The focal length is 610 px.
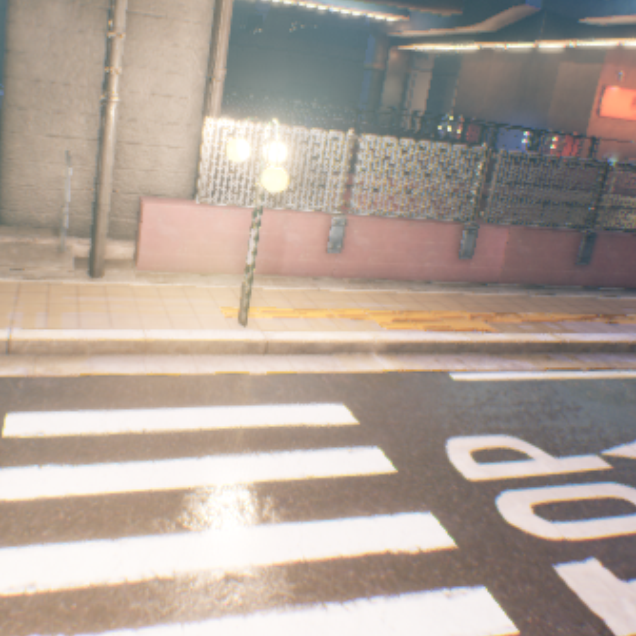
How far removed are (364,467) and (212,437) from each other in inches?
51.5

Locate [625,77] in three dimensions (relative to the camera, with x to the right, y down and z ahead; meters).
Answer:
(16.30, -13.13, 33.53)

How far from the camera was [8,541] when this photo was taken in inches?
155

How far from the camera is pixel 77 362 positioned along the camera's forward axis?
6.11 meters

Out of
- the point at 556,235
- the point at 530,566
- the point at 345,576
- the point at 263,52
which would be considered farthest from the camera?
the point at 263,52

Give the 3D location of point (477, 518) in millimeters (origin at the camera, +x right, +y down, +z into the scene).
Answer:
(1151, 1460, 5218)

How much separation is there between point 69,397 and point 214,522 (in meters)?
1.98

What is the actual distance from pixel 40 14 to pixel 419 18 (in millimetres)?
32704

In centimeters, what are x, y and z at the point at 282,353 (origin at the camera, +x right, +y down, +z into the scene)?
(-45, 36, 720)

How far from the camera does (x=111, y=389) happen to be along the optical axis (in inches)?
229

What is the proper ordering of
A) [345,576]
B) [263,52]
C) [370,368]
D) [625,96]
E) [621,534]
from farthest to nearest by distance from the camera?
[263,52] → [625,96] → [370,368] → [621,534] → [345,576]

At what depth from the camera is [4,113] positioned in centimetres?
815

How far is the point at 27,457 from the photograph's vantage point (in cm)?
468

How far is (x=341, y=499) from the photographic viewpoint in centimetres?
507

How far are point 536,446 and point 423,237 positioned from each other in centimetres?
425

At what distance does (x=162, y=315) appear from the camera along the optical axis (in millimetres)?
7126

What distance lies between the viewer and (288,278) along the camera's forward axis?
9.08 m

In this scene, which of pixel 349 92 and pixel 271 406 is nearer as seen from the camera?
pixel 271 406

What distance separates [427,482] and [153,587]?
248cm

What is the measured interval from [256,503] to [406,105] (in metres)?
56.5

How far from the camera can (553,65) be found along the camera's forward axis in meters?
35.4

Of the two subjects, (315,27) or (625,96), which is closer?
(625,96)

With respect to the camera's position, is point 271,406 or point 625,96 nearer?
point 271,406
